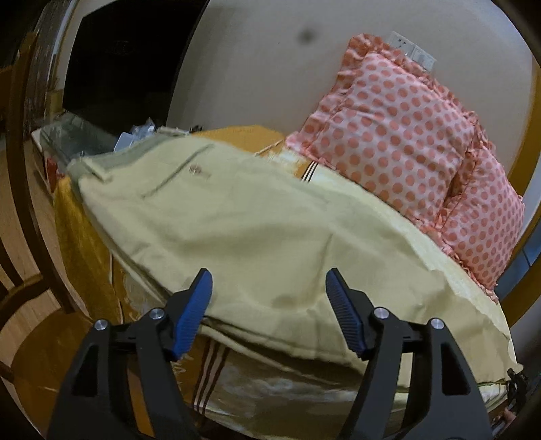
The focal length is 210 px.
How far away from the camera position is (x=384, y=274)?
191 millimetres

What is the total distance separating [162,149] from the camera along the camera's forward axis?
210mm

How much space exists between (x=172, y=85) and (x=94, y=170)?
541 millimetres

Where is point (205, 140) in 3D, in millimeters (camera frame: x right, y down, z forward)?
(-81, -104, 243)

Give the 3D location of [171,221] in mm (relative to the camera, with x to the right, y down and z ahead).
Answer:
(-69, -1, 136)

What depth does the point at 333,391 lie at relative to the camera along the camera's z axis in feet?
0.329

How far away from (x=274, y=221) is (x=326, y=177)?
28.1cm

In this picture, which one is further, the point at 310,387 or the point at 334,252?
the point at 334,252

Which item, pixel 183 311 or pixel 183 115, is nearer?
pixel 183 311

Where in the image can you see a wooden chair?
(27, 290)

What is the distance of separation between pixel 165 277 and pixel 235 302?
4.2 cm

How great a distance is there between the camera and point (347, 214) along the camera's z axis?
0.824ft

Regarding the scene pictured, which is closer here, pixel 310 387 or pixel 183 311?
pixel 183 311

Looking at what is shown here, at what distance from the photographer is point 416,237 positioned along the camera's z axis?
0.386 m

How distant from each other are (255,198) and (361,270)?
123 millimetres

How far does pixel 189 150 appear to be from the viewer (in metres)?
0.218

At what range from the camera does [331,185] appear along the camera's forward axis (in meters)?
0.386

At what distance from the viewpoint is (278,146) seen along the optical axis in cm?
46.0
